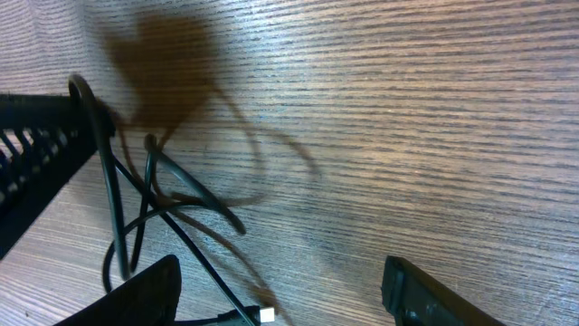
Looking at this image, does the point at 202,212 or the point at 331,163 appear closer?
the point at 331,163

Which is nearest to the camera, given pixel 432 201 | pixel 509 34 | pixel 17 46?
pixel 509 34

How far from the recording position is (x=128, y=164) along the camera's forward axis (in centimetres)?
16.0

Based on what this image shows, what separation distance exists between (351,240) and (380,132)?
0.047m

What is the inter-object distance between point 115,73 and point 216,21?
0.214ft

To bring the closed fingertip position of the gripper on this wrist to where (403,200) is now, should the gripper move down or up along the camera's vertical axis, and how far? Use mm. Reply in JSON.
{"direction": "up", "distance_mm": 20}

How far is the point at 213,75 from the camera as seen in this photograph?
0.126 m

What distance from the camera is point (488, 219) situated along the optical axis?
0.102 m

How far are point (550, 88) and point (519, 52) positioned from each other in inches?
0.55

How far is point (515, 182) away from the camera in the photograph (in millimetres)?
96

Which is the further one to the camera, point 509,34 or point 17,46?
point 17,46

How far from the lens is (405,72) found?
99 mm

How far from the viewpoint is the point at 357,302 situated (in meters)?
0.130

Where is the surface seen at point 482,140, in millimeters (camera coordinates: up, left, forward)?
(7, -65, 96)

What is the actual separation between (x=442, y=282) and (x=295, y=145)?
0.079m

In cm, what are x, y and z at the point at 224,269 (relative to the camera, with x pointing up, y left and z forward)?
(-5.7, 3.3, 15.5)

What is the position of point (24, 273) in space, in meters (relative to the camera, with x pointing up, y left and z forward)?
(-0.092, 0.217, 0.242)

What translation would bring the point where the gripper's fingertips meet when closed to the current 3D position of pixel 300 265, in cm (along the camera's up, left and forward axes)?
(-1.3, -0.7, 4.2)

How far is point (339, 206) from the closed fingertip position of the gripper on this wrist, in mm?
38

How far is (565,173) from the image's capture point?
0.090 metres

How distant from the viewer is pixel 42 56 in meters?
0.163

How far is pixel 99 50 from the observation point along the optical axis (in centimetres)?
14.7

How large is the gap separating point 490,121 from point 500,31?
27 millimetres

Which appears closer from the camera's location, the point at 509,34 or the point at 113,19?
the point at 509,34

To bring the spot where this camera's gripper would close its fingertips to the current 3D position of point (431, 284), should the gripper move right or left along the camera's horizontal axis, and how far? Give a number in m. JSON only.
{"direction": "right", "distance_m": 0.036}

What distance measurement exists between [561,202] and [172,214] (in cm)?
16.4

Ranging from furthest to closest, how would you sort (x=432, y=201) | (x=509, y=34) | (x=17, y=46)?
(x=17, y=46)
(x=432, y=201)
(x=509, y=34)
